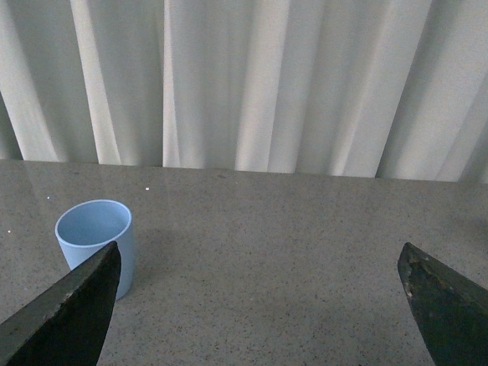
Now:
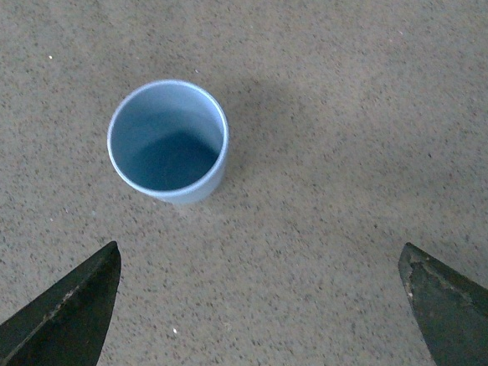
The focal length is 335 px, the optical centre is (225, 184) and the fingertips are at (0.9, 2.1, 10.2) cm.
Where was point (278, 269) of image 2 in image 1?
[181, 340]
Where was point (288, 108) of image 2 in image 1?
[180, 241]
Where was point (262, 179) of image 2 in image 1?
[165, 282]
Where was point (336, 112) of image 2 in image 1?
[212, 240]
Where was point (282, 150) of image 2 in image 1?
[178, 263]
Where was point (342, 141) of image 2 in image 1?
[219, 254]
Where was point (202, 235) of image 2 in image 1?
[117, 325]
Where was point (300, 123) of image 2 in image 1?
[189, 248]
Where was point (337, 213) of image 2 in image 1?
[222, 295]
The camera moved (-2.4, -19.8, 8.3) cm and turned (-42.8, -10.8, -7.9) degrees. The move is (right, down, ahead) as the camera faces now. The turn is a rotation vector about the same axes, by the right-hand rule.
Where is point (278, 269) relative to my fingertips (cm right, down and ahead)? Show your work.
Match in image 1: (181, 340)
Lens distortion: small
Corrected for the turn = (181, 340) rotated by (42.8, 10.8, 7.9) degrees = (245, 73)
Shift in y = 73 − 269 = -196 px
Pixels from centre = 73 − 184 = -111 px
Depth = (focal length × move down − pixels from centre × move ahead) ÷ shift = (335 × (-19.8) − (-111) × 8.3) ÷ (-196) = (-6633 − (-921.3)) ÷ (-196) = -5711.7 ÷ (-196) = 29.1 cm
Right of the camera = (x − centre x) × depth ÷ focal length = (278 − 225) × 29.1 ÷ 335 = 4.6 cm
Down from the camera = (y − centre y) × depth ÷ focal length = (269 − 184) × 29.1 ÷ 335 = 7.4 cm
From the fingertips = (right, down, depth) − fingertips = (4.6, 7.4, 29.1) − (0.9, 2.1, 10.2) = (3.7, 5.3, 18.9) cm
Between the fingers? no
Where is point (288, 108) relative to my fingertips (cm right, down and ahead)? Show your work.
Match in image 1: (180, 241)
Lens distortion: small
Corrected for the turn = (180, 241) rotated by (42.8, 10.8, 7.9) degrees = (256, -38)
Shift in y = -38 − 108 = -146 px
Pixels from centre = -38 − 184 = -222 px
Depth = (focal length × move down − pixels from centre × move ahead) ÷ shift = (335 × (-19.8) − (-222) × 8.3) ÷ (-146) = (-6633 − (-1842.6)) ÷ (-146) = -4790.4 ÷ (-146) = 32.8 cm
Right of the camera = (x − centre x) × depth ÷ focal length = (288 − 225) × 32.8 ÷ 335 = 6.2 cm
Down from the camera = (y − centre y) × depth ÷ focal length = (108 − 184) × 32.8 ÷ 335 = -7.4 cm
From the fingertips = (right, down, depth) − fingertips = (6.2, -7.4, 32.8) − (0.9, 2.1, 10.2) = (5.3, -9.5, 22.6) cm
Between the fingers? no
